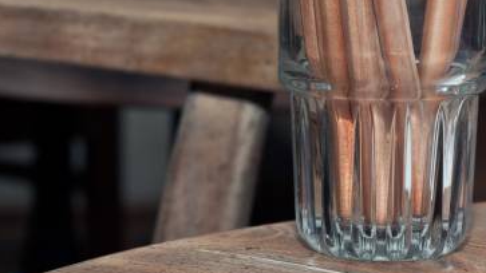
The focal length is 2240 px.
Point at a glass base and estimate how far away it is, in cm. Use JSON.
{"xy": [383, 175], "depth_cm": 92.5}
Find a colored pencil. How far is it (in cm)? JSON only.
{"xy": [358, 20], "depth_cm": 90.8}
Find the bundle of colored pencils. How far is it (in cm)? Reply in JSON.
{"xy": [375, 7], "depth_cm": 90.9}
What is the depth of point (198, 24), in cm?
129.6
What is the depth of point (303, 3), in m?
0.931
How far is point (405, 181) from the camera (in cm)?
92.9
